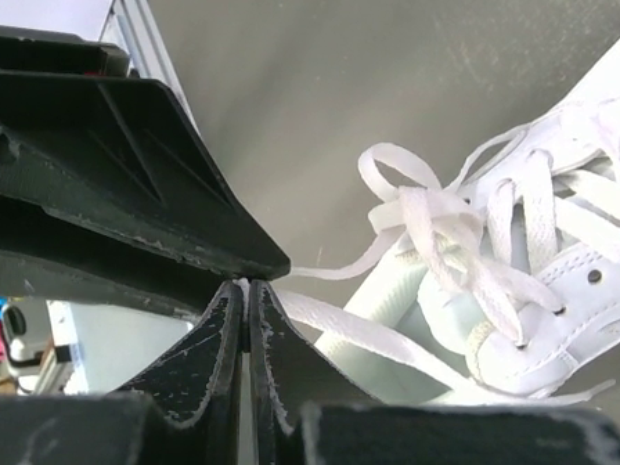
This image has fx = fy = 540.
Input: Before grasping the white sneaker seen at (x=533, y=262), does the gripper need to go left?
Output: no
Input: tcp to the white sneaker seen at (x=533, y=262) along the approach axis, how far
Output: 1.4 cm
